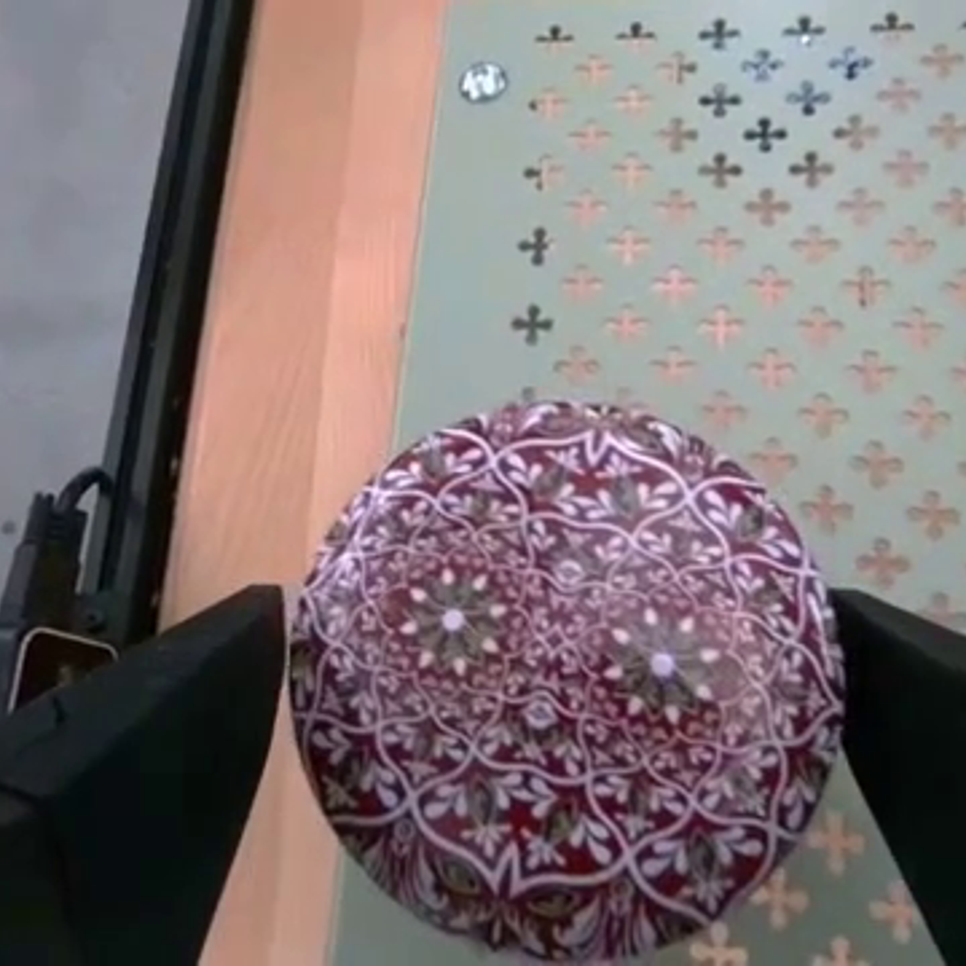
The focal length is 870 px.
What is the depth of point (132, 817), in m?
0.07
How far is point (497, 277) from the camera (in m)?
0.15
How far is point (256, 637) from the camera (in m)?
0.10
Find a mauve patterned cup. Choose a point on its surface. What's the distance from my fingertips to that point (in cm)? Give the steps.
Where the fingertips would meet: at (562, 633), depth ≈ 10.9 cm
Mauve patterned cup: at (570, 688), depth ≈ 9.0 cm
Ahead = object depth - fingertip depth = 9.0 - 10.9 = -1.9 cm
Right of the fingertips ≈ -0.1 cm
Down from the fingertips ≈ 0.2 cm
Straight-line distance = sqrt(ahead^2 + right^2 + down^2) = sqrt((-1.9)^2 + (-0.1)^2 + 0.2^2) = 1.9 cm
